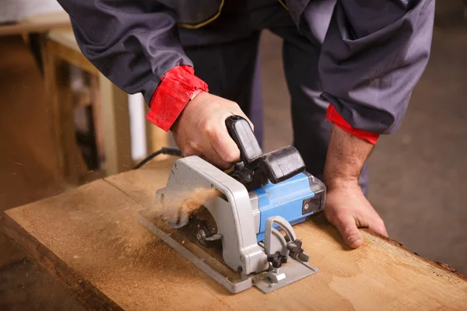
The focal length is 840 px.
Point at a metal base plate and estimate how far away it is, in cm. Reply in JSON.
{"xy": [222, 278], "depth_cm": 116.0}
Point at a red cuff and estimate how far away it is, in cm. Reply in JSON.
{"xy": [173, 96], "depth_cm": 125.7}
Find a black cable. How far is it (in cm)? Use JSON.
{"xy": [157, 153], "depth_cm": 150.6}
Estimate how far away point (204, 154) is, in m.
1.245
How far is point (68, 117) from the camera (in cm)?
197.2
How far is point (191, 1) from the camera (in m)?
1.376
